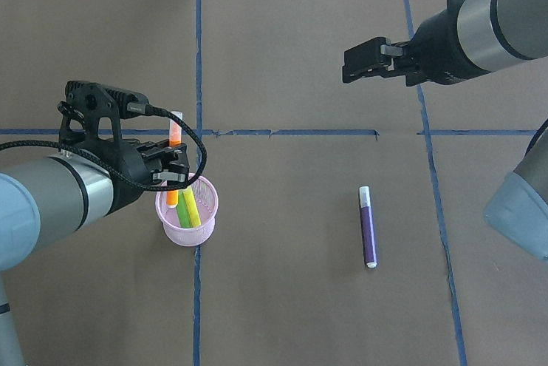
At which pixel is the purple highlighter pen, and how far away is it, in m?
(369, 233), 0.827 m
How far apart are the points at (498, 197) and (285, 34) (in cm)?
61.2
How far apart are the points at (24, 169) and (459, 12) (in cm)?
41.1
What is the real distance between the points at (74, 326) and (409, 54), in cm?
59.4
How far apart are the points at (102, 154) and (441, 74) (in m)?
0.345
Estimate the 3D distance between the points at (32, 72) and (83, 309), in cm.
44.1
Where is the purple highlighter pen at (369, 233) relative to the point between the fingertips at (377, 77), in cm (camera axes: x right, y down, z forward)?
4.5, 21.0, 17.5
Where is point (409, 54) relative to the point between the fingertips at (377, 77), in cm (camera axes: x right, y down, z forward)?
-0.4, 0.3, -11.7
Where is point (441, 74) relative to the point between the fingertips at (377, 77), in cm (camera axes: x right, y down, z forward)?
2.0, 2.8, -13.6
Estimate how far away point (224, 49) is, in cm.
95.7
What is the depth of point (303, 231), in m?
0.837
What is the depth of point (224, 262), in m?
0.818
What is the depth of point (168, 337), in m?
0.775
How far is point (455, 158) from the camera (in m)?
0.890
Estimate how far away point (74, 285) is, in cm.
80.2
